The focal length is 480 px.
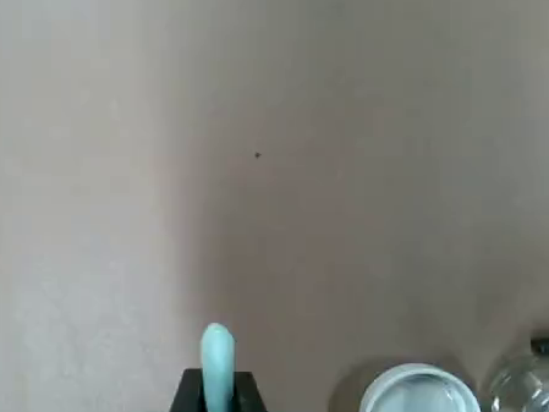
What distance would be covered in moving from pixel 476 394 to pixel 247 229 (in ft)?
0.676

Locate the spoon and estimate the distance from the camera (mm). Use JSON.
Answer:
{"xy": [219, 363], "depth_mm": 137}

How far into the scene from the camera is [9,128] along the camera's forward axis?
0.315 m

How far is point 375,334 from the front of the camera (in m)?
0.337

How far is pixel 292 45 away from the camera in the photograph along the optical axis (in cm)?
33.3

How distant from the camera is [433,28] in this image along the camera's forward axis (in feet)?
1.123

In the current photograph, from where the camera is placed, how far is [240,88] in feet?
1.082

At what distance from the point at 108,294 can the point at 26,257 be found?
6.1 cm

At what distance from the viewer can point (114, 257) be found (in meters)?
0.320

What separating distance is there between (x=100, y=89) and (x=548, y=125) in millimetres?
313

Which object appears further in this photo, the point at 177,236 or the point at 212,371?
the point at 177,236

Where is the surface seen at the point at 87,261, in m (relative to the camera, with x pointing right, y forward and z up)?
(-0.129, 0.319, -0.038)

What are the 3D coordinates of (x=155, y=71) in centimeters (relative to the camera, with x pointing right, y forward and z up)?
(-8.1, 32.5, 9.1)

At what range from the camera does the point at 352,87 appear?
13.26 inches

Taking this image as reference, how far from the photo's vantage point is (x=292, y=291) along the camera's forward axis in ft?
1.089

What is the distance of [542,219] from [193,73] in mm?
267

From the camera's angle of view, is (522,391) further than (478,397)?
No

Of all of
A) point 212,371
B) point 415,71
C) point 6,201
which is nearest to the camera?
point 212,371
